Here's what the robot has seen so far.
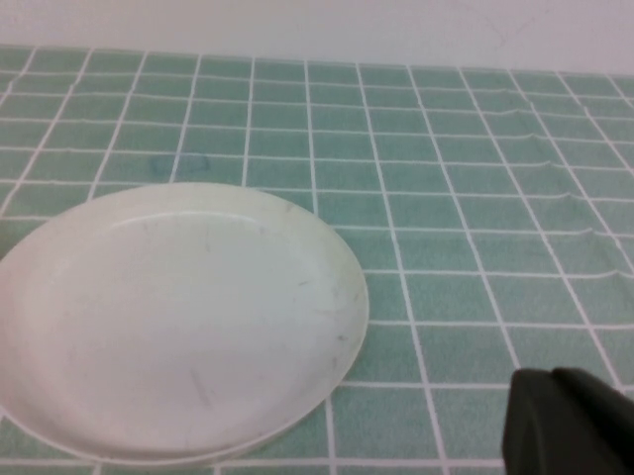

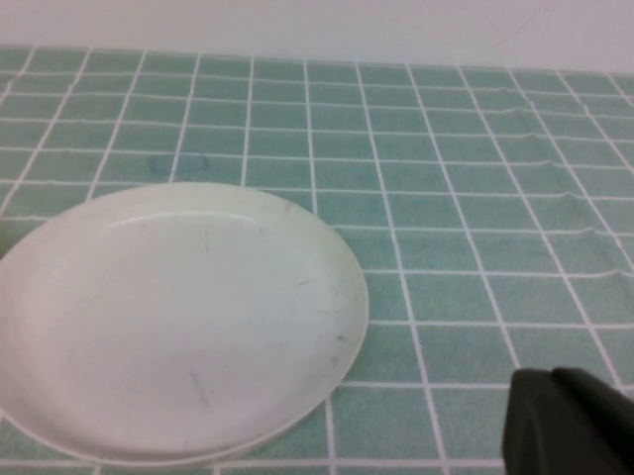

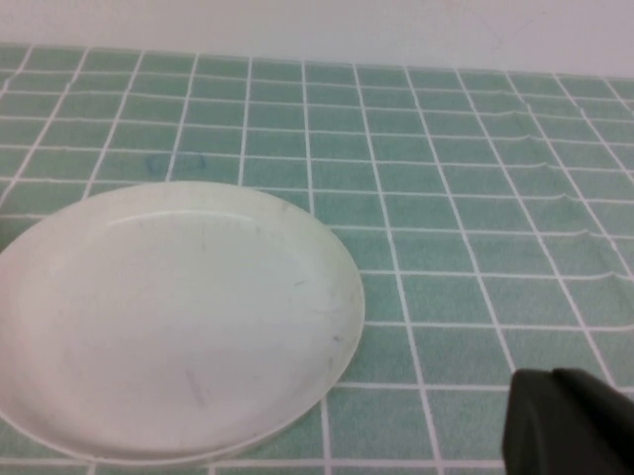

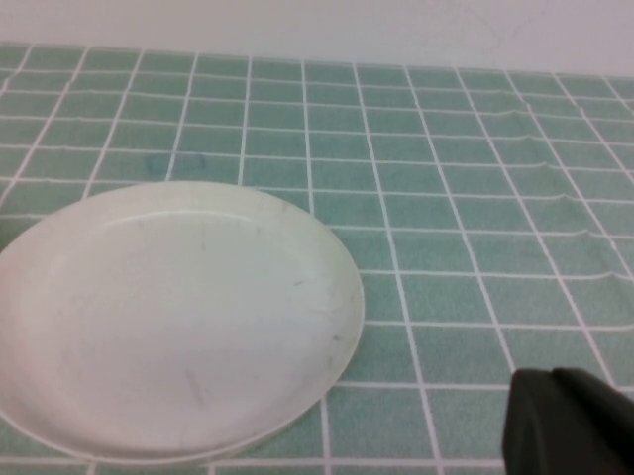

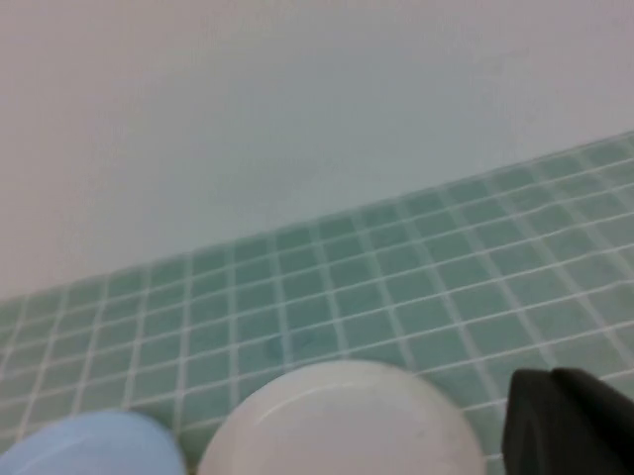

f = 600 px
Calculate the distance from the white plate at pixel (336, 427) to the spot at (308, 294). 147 millimetres
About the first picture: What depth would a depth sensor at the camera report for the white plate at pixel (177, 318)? 310 millimetres
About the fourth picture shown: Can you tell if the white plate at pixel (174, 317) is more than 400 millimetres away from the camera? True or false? False
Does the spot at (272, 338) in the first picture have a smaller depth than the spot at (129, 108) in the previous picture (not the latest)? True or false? True
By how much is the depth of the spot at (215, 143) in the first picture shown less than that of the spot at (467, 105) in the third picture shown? 76 millimetres
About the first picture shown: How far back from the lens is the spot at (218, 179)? 403 millimetres
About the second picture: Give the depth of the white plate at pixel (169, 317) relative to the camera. 310 millimetres
